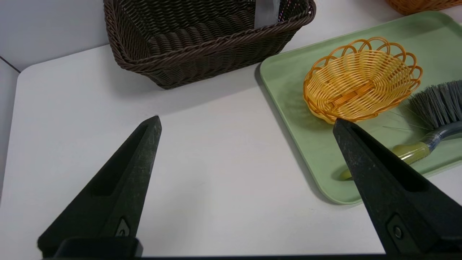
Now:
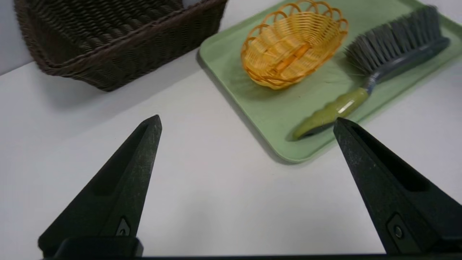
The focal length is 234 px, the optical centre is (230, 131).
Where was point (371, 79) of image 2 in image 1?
[436, 136]
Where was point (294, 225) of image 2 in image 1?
out of view
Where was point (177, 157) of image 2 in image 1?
[220, 169]
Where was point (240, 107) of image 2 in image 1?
[291, 134]
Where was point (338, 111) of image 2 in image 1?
hidden
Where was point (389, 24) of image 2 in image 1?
out of view
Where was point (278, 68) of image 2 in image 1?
[336, 102]
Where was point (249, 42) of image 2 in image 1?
[314, 71]
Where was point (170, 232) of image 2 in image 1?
[202, 242]
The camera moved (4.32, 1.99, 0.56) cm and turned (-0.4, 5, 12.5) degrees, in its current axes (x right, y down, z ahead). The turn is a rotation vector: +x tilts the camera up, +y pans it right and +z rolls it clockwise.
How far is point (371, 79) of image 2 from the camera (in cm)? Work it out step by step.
Match in image 1: (436, 136)
Lens distortion: small
Corrected for the turn = (436, 136) rotated by (0.4, -5, -12.5) degrees = (399, 95)
Disparity in x = 399 − 371 = 28 px
Pixels from centre = 399 − 230 = 169 px
Depth = (focal length × move right − pixels from centre × move ahead) / disparity = (234 × 4.32 − 169 × 0.56) / 28 = (1010.88 − 94.64) / 28 = 916.24 / 28 = 32.7 cm
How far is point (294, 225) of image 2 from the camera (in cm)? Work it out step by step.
Match in image 1: out of view, so can't triangulate
Estimated depth ≈ 27.4 cm
